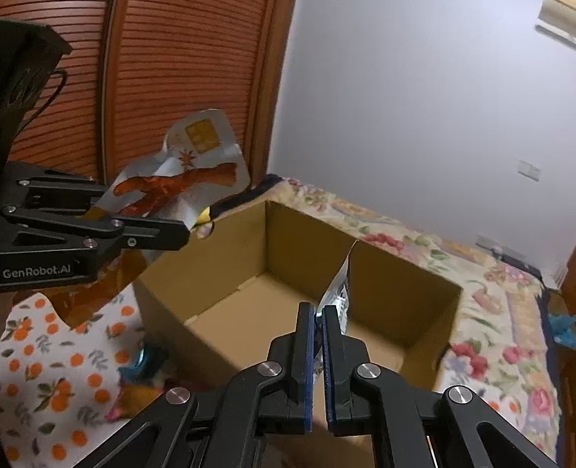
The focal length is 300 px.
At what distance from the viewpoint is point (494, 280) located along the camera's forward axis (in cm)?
101.2

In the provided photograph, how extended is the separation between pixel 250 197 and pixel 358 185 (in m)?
1.222

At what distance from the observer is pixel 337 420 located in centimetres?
6.2

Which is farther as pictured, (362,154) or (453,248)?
(362,154)

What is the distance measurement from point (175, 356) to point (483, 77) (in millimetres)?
2043

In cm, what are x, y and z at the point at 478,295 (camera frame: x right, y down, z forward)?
(71.8, 23.7, 93.4)

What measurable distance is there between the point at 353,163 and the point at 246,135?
1059 mm

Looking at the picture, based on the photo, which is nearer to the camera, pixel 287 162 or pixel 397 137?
pixel 397 137

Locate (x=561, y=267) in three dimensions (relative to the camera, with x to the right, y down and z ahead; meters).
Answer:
(1.953, 0.248, 1.429)

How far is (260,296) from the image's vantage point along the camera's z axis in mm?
432

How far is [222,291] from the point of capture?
0.410 meters

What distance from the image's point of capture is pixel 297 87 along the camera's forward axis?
208.6cm

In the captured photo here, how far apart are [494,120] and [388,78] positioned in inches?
29.85

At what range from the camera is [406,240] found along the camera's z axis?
121.8cm

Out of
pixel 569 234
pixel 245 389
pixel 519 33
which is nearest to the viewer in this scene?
pixel 245 389

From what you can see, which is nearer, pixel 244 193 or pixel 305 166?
pixel 244 193

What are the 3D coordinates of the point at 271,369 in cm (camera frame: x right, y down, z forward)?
(-0.5, 3.9, 7.9)

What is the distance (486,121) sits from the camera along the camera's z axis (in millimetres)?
1463

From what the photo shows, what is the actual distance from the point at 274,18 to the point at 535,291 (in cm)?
167.7

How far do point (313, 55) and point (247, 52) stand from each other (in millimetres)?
1099

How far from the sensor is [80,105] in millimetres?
633

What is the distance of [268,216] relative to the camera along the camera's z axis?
1.462ft

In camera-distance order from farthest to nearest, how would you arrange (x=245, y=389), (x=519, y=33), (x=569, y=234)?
(x=569, y=234) > (x=519, y=33) > (x=245, y=389)
